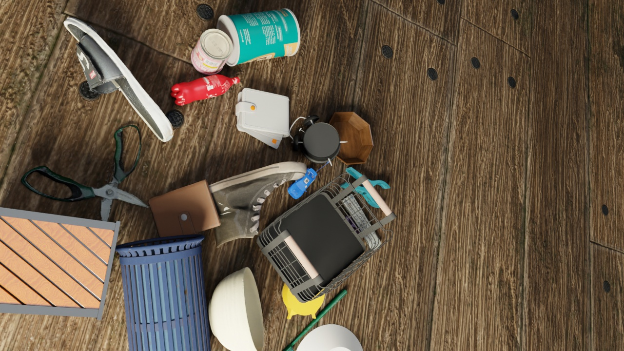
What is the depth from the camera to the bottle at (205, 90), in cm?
89.2
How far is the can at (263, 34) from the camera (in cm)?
93.5
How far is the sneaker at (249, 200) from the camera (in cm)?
87.3
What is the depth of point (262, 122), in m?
0.92
